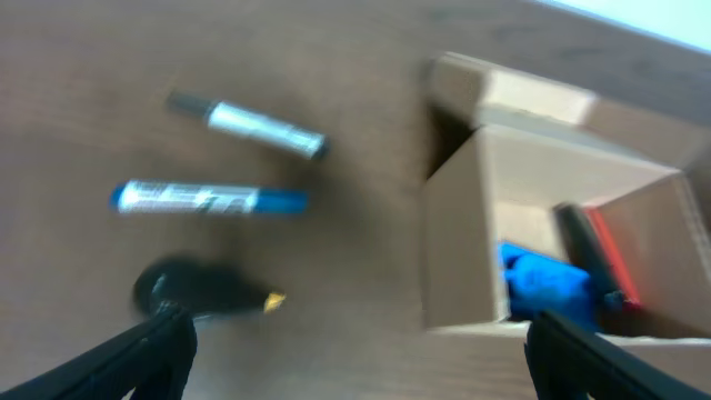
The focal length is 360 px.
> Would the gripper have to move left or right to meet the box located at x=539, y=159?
Right
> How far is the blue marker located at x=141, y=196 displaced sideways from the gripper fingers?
Left: 6 inches
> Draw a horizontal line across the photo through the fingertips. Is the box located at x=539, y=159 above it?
Yes
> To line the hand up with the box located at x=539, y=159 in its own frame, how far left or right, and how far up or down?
Right: 6 inches / down: 1 inch
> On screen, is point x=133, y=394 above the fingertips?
No
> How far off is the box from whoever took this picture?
12 inches
